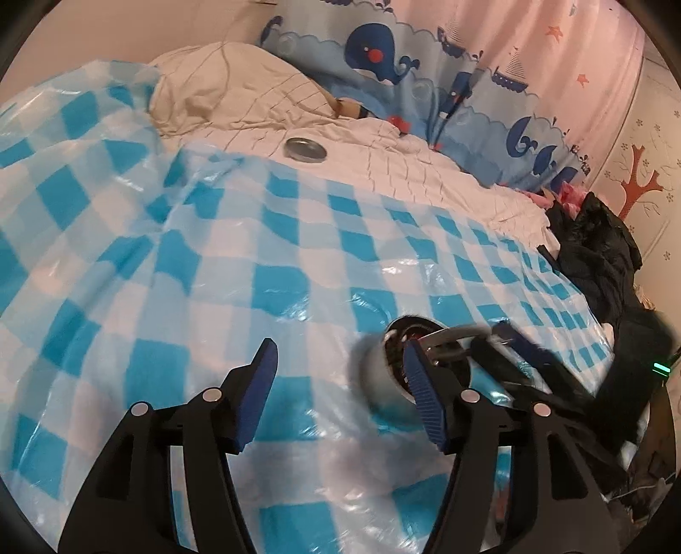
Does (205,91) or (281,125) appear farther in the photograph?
(281,125)

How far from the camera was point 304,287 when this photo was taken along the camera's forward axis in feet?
0.852

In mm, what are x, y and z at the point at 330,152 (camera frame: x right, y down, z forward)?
(-18, -308, 595)

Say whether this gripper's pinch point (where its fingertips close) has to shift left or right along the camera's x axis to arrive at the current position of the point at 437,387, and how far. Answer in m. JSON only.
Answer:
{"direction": "right", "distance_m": 0.035}

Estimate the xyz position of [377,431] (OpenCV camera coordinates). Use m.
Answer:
(0.033, 0.131, 0.196)

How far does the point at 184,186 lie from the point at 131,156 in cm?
9.0

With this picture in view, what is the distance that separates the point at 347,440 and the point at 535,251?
0.808 meters

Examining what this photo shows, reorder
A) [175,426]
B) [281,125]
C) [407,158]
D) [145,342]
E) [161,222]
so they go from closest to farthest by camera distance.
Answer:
[175,426] → [145,342] → [161,222] → [281,125] → [407,158]

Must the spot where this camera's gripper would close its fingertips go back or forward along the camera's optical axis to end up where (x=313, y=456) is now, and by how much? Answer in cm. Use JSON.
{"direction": "forward", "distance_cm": 3.6}

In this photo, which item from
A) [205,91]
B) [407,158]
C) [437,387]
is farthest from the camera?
[407,158]

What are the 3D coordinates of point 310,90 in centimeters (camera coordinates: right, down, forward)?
(-9.5, -63.5, 72.7)

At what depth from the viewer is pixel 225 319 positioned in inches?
8.11

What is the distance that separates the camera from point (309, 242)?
325 millimetres

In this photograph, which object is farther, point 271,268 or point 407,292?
point 407,292

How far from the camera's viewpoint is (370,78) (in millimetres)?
752

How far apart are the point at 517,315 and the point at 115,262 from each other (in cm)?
54.5

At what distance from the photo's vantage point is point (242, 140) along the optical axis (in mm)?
498

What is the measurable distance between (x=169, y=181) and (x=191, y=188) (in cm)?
7.9

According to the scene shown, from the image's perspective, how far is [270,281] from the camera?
248 millimetres

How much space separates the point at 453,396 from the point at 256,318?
0.179 metres

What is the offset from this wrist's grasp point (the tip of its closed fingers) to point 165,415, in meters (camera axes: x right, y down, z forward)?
(-0.057, 0.011, -0.066)

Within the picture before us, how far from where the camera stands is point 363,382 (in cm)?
22.5

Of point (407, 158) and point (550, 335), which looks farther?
point (407, 158)

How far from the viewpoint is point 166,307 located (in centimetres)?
16.9

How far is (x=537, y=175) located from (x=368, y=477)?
1.494 meters

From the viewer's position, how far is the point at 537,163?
0.921 m

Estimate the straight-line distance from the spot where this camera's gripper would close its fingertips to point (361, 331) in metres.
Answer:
0.137
